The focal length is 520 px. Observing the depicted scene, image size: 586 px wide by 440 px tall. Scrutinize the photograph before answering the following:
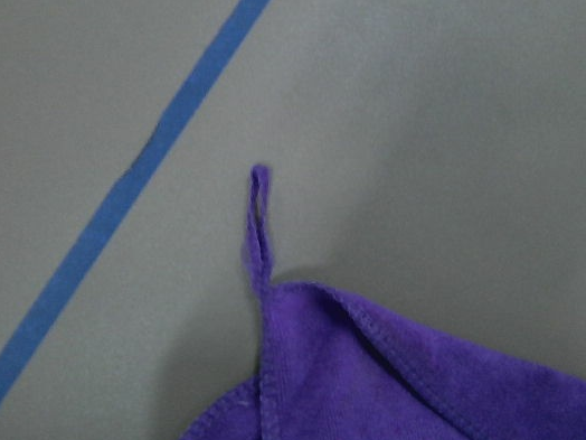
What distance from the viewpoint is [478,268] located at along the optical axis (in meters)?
0.205

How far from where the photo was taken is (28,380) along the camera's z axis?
0.187 m

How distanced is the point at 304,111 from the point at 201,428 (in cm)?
12.5

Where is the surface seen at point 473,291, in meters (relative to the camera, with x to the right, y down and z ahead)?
(0.072, 0.028, 0.204)

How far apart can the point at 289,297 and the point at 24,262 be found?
0.321 feet

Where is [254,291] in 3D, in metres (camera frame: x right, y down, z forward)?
(-0.015, 0.027, 0.196)

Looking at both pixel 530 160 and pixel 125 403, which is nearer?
pixel 125 403

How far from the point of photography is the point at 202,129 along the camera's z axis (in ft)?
0.661

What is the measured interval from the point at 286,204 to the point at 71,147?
0.084 metres

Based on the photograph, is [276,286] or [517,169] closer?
[276,286]

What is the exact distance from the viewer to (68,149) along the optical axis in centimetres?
19.7

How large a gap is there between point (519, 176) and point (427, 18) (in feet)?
0.247

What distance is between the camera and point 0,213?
0.192 metres

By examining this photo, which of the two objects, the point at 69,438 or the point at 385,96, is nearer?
the point at 69,438

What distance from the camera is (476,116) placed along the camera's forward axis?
0.212 metres

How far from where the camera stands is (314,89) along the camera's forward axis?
207 mm

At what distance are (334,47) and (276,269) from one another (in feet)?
0.302

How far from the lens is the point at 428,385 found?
0.184 metres

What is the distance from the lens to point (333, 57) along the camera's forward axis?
0.686ft

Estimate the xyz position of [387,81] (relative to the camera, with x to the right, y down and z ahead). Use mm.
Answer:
(38, -56, 210)

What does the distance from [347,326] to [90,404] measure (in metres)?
0.098
